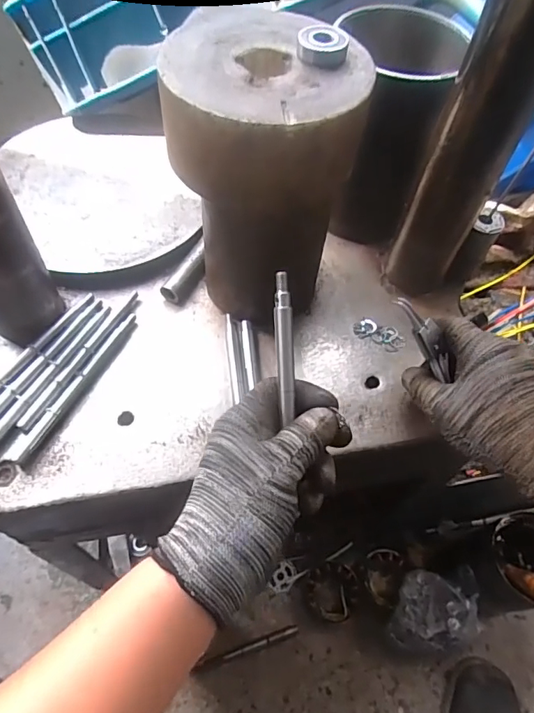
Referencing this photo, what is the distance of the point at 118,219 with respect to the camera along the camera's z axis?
514 millimetres

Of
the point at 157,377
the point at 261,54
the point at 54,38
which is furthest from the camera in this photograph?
the point at 54,38

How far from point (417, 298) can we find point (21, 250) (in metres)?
0.382

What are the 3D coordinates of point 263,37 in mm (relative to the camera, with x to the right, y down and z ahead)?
(-3, -228, 342)

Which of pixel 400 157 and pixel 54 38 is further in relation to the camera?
pixel 54 38

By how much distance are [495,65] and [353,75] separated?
0.098m

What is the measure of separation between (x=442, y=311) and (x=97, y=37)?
0.484 meters

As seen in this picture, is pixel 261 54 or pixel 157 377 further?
pixel 157 377

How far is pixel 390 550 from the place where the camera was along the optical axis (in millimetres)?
753

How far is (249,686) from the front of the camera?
0.678m

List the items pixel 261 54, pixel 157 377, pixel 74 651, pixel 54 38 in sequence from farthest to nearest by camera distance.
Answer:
pixel 54 38 > pixel 157 377 > pixel 261 54 > pixel 74 651

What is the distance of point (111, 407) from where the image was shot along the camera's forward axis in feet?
1.377

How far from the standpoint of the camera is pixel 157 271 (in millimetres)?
502

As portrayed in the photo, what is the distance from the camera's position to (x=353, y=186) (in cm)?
48.6

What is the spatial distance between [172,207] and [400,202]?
243mm

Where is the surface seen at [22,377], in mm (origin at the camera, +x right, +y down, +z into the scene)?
(-212, 18, 416)

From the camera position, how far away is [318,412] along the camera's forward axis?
30.9 cm

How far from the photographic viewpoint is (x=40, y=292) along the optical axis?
0.423 metres

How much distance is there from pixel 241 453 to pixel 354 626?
57.4 cm

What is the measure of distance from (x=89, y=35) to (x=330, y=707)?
0.907 meters

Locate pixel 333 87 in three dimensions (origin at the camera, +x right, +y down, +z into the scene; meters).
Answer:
(0.043, -0.175, 0.312)

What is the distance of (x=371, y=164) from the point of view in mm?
462

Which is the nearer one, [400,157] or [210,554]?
[210,554]
